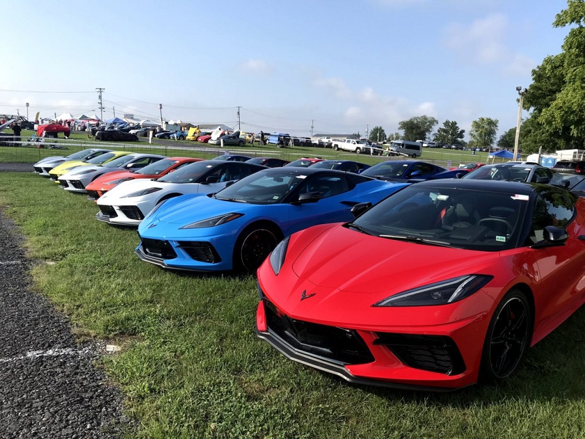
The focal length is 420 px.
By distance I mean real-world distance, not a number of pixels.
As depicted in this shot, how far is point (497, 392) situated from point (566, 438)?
0.42m

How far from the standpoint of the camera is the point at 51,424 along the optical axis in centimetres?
233

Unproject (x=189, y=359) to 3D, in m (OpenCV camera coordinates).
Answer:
(-0.74, 1.00, 2.98)

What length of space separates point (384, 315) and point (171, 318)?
2083mm

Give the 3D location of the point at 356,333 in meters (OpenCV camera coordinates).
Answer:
(0.37, 0.67, 2.43)

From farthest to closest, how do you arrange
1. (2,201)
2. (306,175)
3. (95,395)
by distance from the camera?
(2,201), (306,175), (95,395)

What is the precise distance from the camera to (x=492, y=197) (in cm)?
354

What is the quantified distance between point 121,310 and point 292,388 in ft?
6.44

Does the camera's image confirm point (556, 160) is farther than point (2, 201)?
Yes

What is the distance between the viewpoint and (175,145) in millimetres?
40750

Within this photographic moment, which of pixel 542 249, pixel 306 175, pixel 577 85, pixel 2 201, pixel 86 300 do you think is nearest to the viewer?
pixel 542 249

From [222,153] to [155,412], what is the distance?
29.2 meters

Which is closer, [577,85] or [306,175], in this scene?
[306,175]

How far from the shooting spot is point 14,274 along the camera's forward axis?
193 inches

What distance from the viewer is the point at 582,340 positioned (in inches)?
133

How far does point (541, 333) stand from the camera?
3.06 metres

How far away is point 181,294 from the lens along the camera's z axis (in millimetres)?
4203

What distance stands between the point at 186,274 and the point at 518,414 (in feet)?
11.6

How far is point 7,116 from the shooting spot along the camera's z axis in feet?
147

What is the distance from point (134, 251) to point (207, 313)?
2137mm

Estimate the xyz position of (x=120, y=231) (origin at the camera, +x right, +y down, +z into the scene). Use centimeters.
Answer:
(-294, 21, 712)

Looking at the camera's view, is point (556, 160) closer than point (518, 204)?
No

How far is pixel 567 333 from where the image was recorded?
11.5ft
